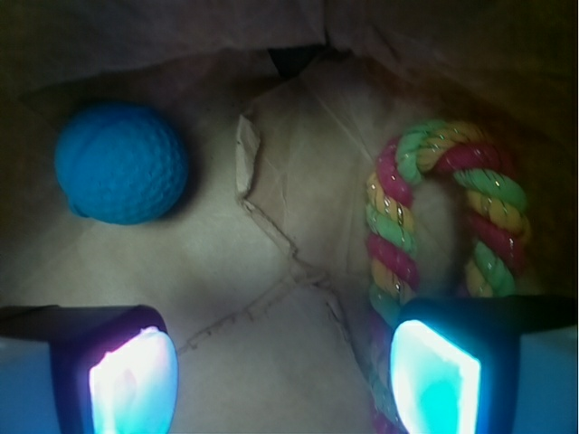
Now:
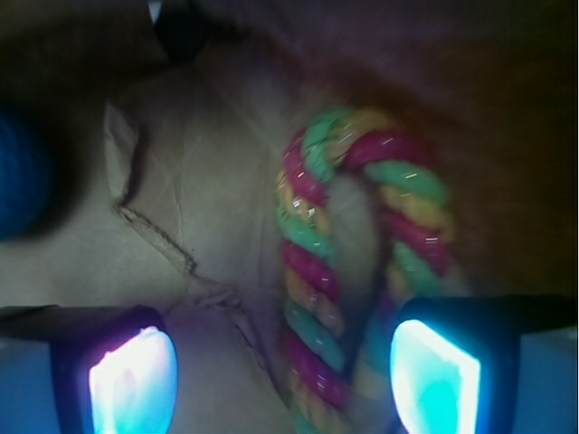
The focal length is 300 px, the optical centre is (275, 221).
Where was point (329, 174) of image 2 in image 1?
[419, 179]
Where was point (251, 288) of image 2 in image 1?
[341, 274]
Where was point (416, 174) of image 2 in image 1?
[500, 181]
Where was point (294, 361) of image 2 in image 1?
[376, 338]
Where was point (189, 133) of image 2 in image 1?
[294, 138]
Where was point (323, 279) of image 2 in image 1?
[408, 270]
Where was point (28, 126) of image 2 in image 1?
[173, 131]
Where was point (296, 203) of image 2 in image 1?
[386, 203]
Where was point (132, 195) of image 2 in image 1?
[252, 190]
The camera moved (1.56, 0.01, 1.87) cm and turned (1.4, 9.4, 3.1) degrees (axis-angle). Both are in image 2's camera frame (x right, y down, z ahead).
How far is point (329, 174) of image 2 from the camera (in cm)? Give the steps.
Same point in image 1: (419, 179)
Lens distortion: small
Without the rotation = (419, 179) rotated by (-1.4, -9.4, -3.1) degrees = (360, 183)
Parallax in x = 360 - 329 = 31 px
Pixels from centre = 360 - 275 = 85 px
Depth = (focal length * move right - pixels from centre * move ahead) / parallax = (300 * 1.56 - 85 * 1.87) / 31 = (468 - 158.95) / 31 = 309.05 / 31 = 10.0 cm
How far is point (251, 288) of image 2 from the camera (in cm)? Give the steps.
Same point in image 1: (341, 274)
Lens distortion: small
Without the rotation = (341, 274) rotated by (-1.4, -9.4, -3.1) degrees = (294, 278)
Parallax in x = 294 - 251 = 43 px
Pixels from centre = 294 - 275 = 19 px
Depth = (focal length * move right - pixels from centre * move ahead) / parallax = (300 * 1.56 - 19 * 1.87) / 43 = (468 - 35.53) / 43 = 432.47 / 43 = 10.1 cm
